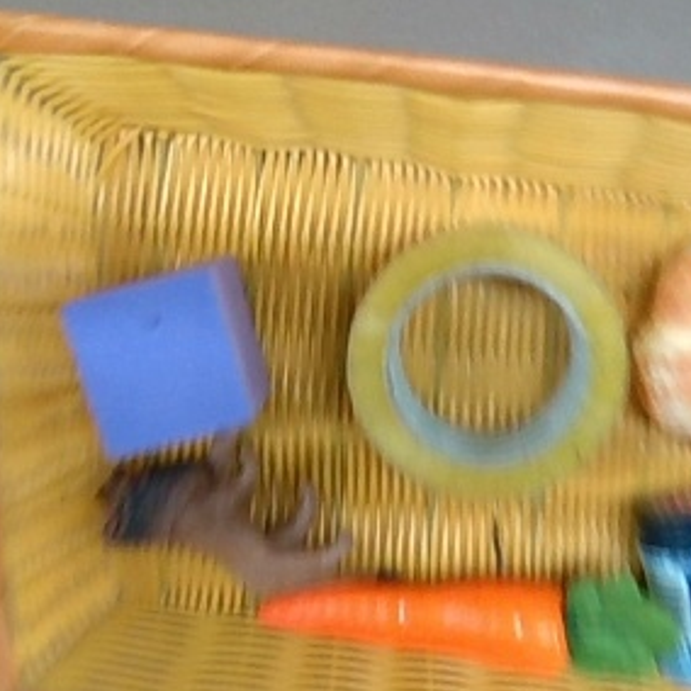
**Would the tape be right of centre in a horizontally flipped copy of this image?**
no

**If the tape were slid straight up to the top edge of the photo, would it still be in the right half?**
yes

**Which side should I shove the orange wicker tray @ (113, 152) from, left or right, so it slides out of the frame across the closer side edge?**
right

